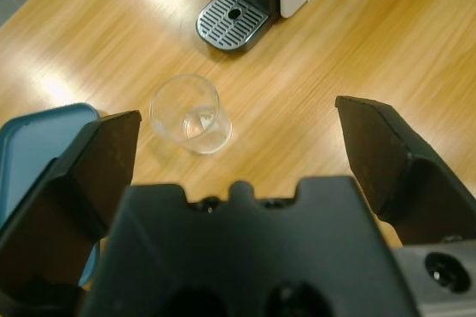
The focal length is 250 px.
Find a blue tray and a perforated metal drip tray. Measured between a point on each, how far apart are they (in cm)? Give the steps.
Blue tray: pixel (35, 138), depth ≈ 36.6 cm
Perforated metal drip tray: pixel (229, 20), depth ≈ 33.5 cm
Difference across the image ≈ 32.3 cm
Depth difference = 36.6 - 33.5 = 3.1 cm
Total distance = √(difference across the image² + depth difference²) = √(32.3² + 3.1²) = 32.4 cm
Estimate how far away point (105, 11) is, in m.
0.414
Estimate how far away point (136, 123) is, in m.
0.113
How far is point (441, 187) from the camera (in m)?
0.068
